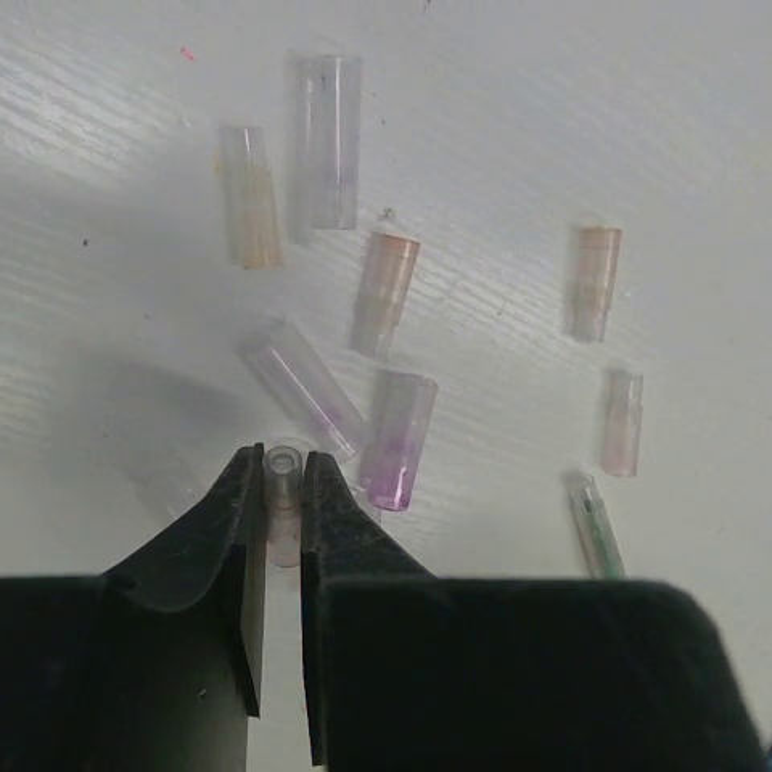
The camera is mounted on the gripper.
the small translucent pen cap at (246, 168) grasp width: 1.2 cm.
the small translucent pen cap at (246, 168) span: 3.4 cm.
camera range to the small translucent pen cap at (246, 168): 15.4 cm.
